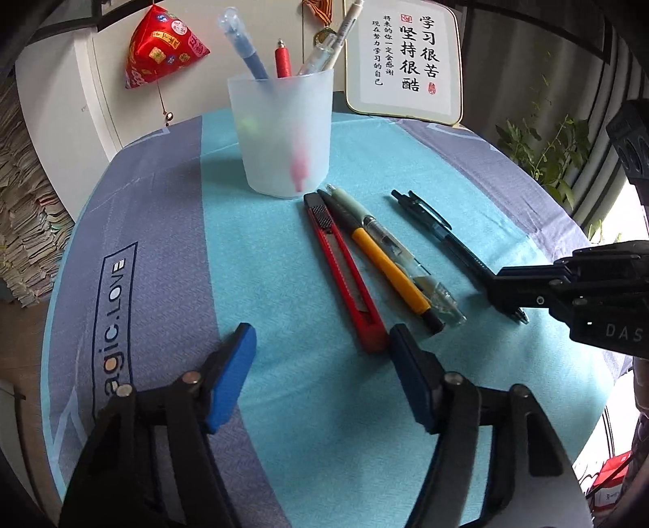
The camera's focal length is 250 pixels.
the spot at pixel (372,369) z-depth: 11.3 cm
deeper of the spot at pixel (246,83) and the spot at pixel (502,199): the spot at pixel (502,199)
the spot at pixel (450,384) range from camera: 7.0 cm
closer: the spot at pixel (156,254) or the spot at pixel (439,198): the spot at pixel (156,254)
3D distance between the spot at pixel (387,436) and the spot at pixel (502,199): 24.2 cm
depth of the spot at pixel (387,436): 9.2 cm
